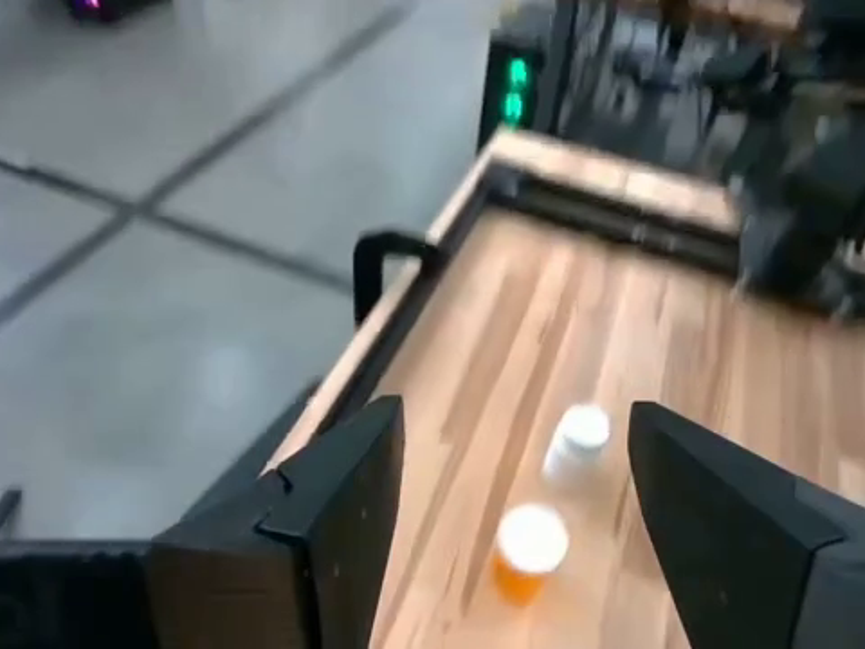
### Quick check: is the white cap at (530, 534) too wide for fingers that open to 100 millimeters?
no

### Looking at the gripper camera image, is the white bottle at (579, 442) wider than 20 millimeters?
yes

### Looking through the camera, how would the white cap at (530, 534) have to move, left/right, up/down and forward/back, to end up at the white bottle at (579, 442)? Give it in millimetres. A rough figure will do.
right 40 millimeters, up 49 millimeters, forward 50 millimeters

